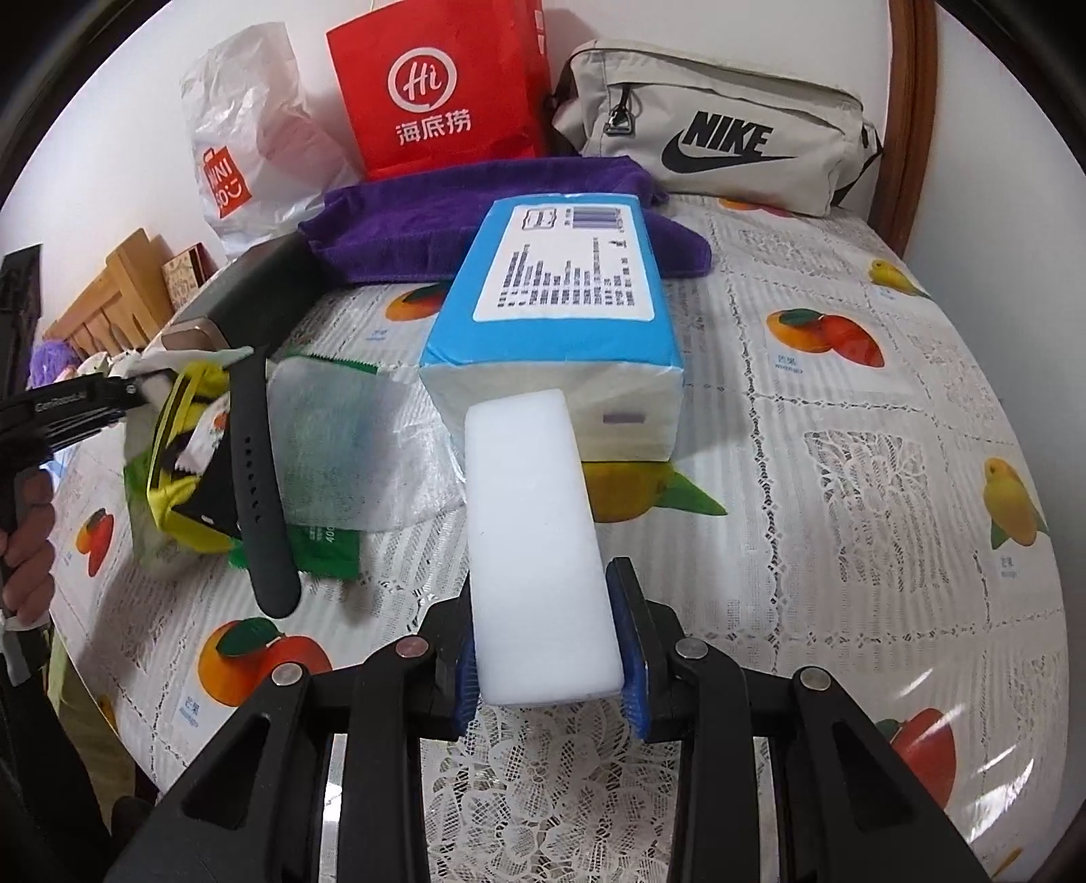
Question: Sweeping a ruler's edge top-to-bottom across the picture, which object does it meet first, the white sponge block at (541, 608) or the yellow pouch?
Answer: the yellow pouch

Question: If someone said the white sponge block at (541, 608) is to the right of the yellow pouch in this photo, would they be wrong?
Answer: no

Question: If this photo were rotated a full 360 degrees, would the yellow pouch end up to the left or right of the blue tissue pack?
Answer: left

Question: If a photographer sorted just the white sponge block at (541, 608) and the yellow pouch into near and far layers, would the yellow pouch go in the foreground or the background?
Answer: the background

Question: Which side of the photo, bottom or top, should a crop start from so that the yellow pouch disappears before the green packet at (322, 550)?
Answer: top

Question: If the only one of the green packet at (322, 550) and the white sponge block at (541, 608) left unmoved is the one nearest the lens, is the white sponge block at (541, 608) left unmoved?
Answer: yes

